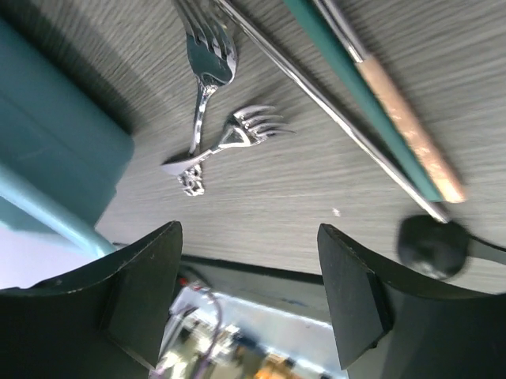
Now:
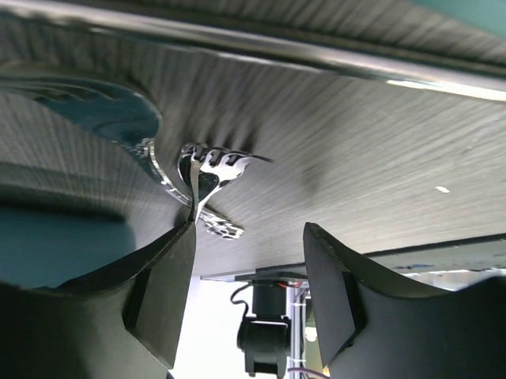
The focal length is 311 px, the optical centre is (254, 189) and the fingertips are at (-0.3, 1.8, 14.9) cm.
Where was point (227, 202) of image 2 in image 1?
[213, 158]
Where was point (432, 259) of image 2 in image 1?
[309, 297]
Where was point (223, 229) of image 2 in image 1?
[192, 181]
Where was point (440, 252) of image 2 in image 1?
[316, 289]
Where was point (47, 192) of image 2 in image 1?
[106, 83]
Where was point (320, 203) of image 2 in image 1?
[267, 189]
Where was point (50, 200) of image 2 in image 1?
[99, 89]
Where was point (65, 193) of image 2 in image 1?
[118, 90]
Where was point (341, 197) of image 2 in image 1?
[281, 190]
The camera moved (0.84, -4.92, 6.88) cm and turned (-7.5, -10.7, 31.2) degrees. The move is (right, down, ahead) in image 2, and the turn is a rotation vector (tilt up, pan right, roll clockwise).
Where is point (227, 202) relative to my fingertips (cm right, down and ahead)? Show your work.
Same point in image 1: (213, 158)
Lens distortion: small
Corrected for the turn = (213, 158) rotated by (7.5, 10.7, -31.2) degrees = (247, 129)
Parallax in y = 129 - 202 = -73 px
Pixels from centre = 129 - 189 = -60 px
Depth = (focal length * move down - pixels from centre * move ahead) / parallax = (311 * (-4.92) - (-60) * 6.88) / (-73) = (-1530.12 - (-412.8)) / (-73) = -1117.32 / (-73) = 15.3 cm
Right of the camera = (x - centre x) * depth / focal length = (227 - 254) * 15.3 / 311 = -1.3 cm
Down from the camera = (y - centre y) * depth / focal length = (202 - 189) * 15.3 / 311 = 0.6 cm
Offset = (right, down, depth) - fingertips = (-1.3, 0.6, 15.3) - (-0.3, 1.8, 14.9) = (-1.0, -1.2, 0.4) cm
Between the fingers? maybe
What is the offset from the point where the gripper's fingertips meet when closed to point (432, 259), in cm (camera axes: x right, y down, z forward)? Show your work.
Same point in image 1: (309, 297)
Lens distortion: small
Corrected for the turn = (309, 297) rotated by (7.5, 10.7, -31.2) degrees = (406, 200)
Parallax in y = 200 - 259 = -59 px
Pixels from centre = 200 - 189 = 11 px
Depth = (focal length * move down - pixels from centre * move ahead) / parallax = (311 * (-4.92) - 11 * 6.88) / (-59) = (-1530.12 - 75.68) / (-59) = -1605.8 / (-59) = 27.2 cm
Right of the camera: about 15.7 cm
Down from the camera: about 6.2 cm
Offset = (right, down, depth) - fingertips = (15.7, 6.2, 27.2) - (-0.3, 1.8, 14.9) = (16.0, 4.4, 12.3) cm
Between the fingers? no
